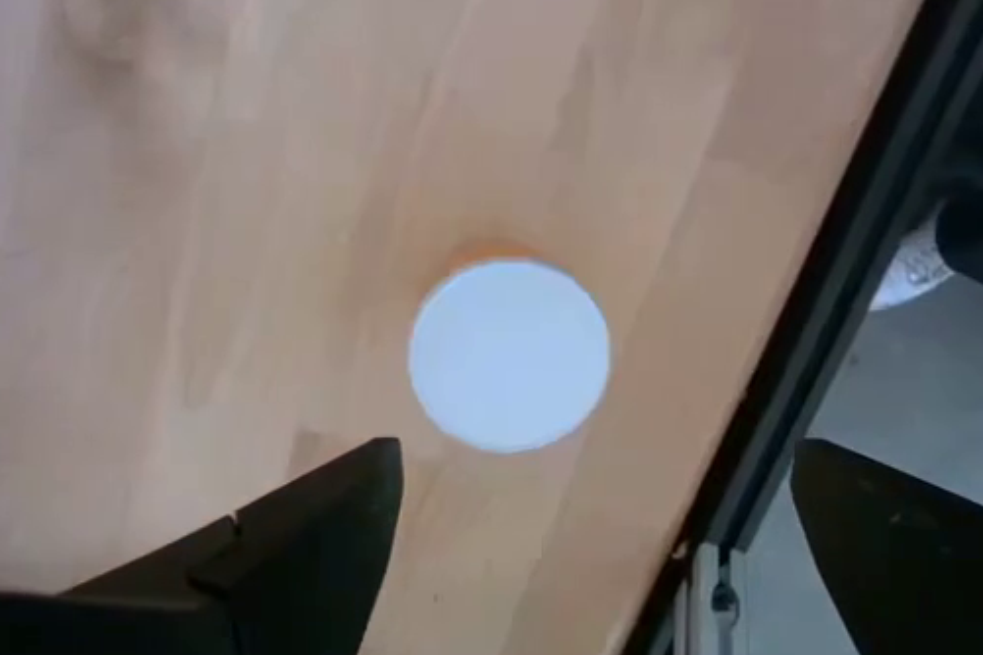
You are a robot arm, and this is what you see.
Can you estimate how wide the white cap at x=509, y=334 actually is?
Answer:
1.8 inches
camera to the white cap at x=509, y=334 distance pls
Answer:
5.5 inches
